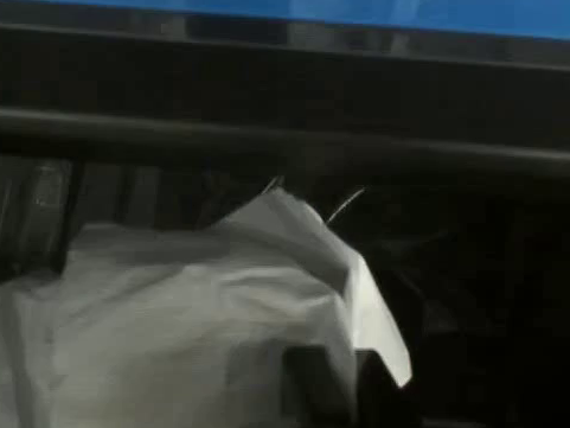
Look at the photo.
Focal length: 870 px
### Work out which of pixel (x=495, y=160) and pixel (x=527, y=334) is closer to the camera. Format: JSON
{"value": "pixel (x=495, y=160)"}

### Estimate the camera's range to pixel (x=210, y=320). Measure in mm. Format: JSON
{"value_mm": 166}

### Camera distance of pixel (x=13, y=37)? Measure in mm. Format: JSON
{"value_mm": 164}

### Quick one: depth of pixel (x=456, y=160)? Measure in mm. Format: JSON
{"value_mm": 170}

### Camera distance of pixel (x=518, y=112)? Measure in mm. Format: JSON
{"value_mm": 172}

